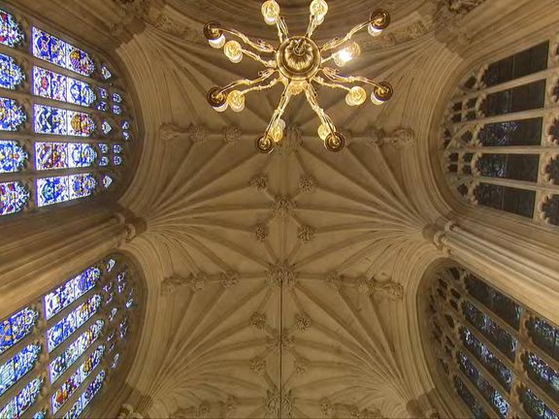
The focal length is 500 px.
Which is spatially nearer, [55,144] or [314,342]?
[55,144]

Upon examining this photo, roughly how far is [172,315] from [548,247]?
10240 mm

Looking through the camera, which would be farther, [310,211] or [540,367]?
[310,211]

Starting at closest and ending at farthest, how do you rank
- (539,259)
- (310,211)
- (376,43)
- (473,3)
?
(539,259) < (473,3) < (376,43) < (310,211)

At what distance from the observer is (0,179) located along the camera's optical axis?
8.10 metres

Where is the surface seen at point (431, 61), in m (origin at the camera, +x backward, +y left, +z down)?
(-11.73, -3.57, -3.47)

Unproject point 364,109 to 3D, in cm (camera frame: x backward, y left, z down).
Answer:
(-1330, -226, -267)

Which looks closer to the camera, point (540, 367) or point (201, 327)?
point (540, 367)

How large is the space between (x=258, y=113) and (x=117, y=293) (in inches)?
234

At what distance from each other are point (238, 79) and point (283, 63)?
648 centimetres

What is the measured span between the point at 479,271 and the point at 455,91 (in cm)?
463

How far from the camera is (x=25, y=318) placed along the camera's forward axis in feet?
28.8

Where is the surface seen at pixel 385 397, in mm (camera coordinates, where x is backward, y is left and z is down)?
(-14244, -3030, 5352)

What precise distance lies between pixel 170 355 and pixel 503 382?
866 cm

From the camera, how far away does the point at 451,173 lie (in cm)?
1215

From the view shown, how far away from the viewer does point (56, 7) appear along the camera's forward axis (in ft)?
29.0

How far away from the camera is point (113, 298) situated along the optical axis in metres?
12.3

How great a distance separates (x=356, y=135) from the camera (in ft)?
44.6

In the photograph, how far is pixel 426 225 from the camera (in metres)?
12.0

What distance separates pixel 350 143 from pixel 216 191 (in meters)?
3.98

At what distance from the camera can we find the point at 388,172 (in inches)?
524

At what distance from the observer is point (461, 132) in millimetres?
11577

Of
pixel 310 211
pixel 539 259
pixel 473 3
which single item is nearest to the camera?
pixel 539 259
